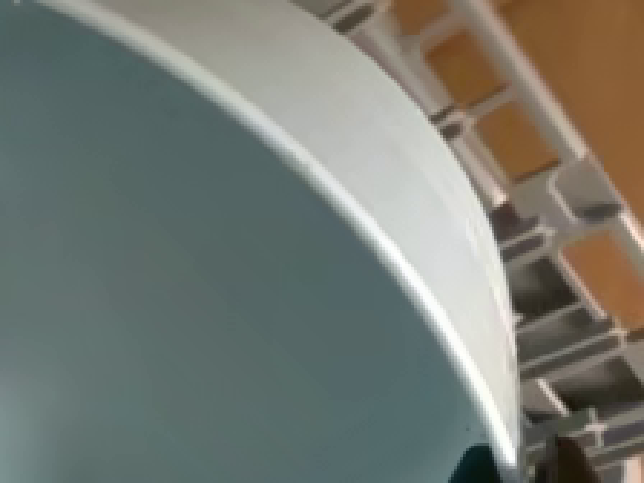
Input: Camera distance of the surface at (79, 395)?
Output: 6.4 in
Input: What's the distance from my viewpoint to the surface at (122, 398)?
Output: 6.4 in
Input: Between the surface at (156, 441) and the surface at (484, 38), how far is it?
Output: 9.7 in
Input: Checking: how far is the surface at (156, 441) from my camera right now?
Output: 6.4 in
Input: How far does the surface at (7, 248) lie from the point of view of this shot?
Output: 6.1 in
